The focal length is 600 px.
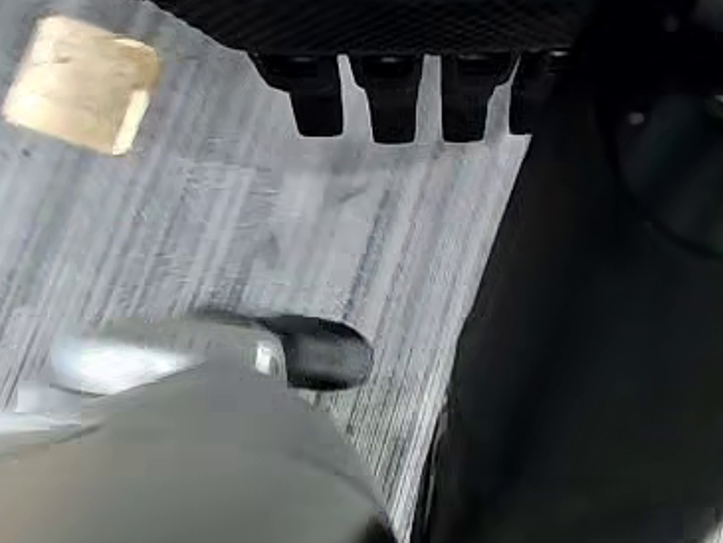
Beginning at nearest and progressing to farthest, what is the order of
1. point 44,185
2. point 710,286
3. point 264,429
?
point 710,286 < point 264,429 < point 44,185

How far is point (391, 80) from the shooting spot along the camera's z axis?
0.125 metres

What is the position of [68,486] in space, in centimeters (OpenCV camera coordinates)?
(-5.4, 4.0, 12.6)

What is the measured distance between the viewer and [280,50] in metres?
0.088

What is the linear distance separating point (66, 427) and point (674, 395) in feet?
0.445

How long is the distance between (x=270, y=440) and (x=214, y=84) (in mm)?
566

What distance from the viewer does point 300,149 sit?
648mm

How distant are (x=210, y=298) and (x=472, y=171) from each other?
308 mm

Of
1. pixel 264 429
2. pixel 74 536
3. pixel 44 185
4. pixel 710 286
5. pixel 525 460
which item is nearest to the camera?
pixel 710 286

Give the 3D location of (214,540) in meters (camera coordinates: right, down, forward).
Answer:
(-0.026, 0.048, 0.119)

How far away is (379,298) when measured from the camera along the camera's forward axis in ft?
2.121

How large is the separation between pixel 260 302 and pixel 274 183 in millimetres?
124

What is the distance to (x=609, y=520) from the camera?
6.4 centimetres

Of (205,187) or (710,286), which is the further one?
(205,187)

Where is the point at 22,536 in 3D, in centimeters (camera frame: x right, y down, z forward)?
(-5.6, 4.4, 11.4)

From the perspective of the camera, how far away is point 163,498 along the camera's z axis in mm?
127

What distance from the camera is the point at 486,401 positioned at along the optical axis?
0.223ft

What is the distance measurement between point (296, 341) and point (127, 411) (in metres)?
0.456

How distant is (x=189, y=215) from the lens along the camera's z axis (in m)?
0.641

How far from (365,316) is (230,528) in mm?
524

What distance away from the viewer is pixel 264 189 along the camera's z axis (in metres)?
0.645

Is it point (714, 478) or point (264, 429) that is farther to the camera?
point (264, 429)

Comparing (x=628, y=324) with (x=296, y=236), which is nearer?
(x=628, y=324)
